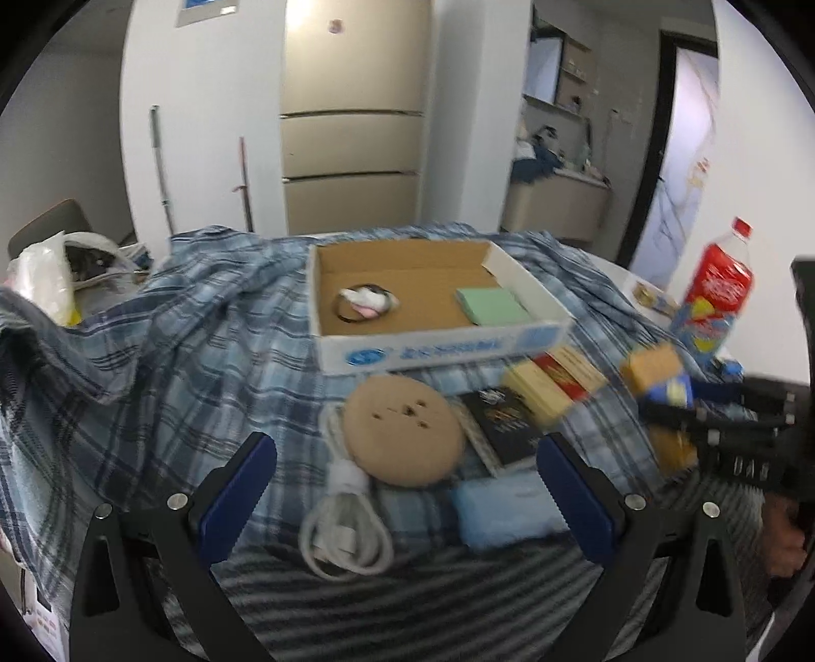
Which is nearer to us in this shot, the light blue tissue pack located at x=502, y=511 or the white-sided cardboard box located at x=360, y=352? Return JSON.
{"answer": "light blue tissue pack"}
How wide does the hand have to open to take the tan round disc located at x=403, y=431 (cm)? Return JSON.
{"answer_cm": 7.7}
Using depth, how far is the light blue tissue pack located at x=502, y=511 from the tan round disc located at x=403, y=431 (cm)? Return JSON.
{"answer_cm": 7.6}
